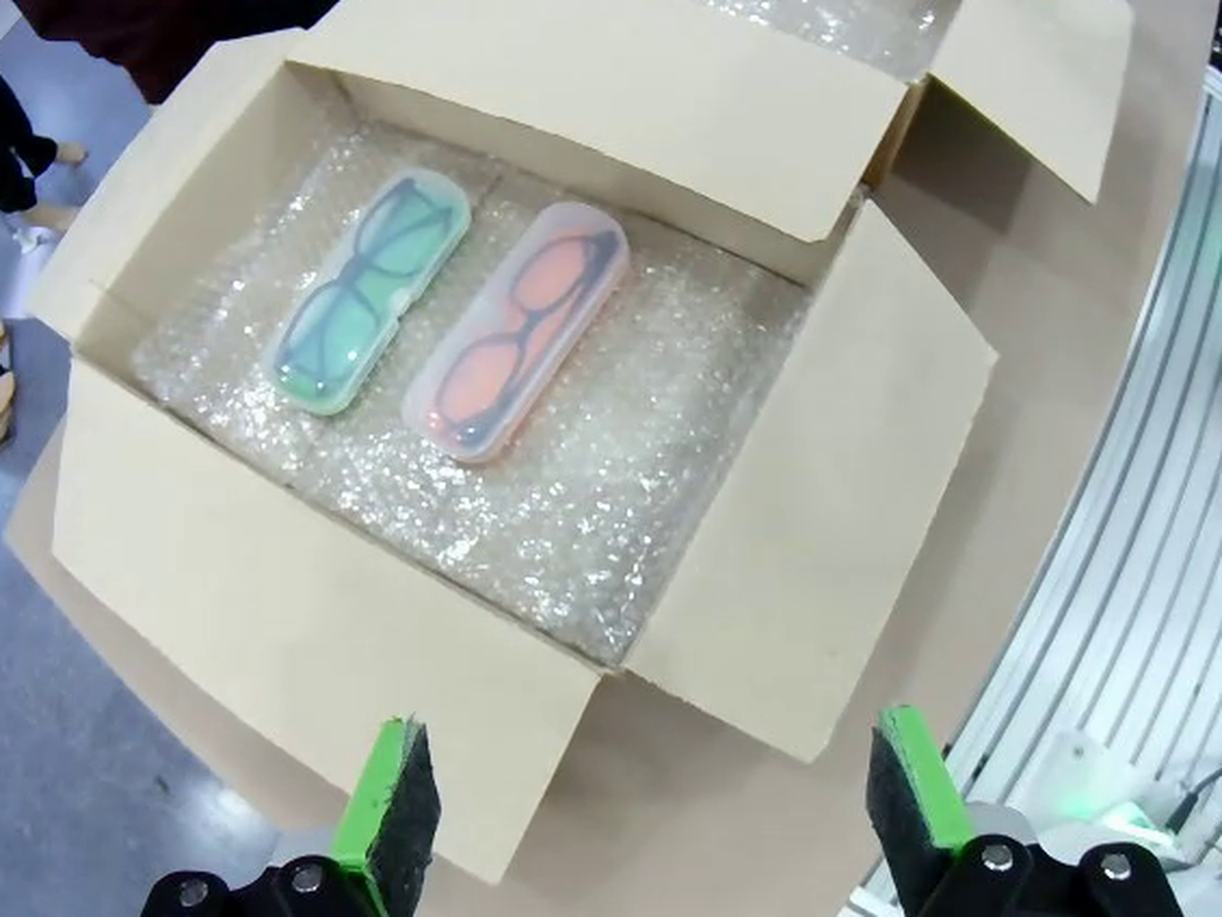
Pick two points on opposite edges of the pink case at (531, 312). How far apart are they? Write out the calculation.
Actual size ≈ 16.4 cm
Opposite edges: (437, 443), (605, 210)
Apparent size = √((605 − 437)² + (443 − 210)²) = 287 px
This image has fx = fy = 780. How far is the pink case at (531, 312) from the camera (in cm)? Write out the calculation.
Depth = focal length × actual size / apparent size = 780 × 16.4 / 287 = 44.6 cm
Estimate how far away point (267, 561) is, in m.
0.329
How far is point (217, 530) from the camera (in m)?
0.335
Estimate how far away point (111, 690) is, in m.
1.277
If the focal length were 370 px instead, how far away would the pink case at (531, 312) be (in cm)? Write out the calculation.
Depth = focal length × actual size / apparent size = 370 × 16.4 / 287 = 21.1 cm
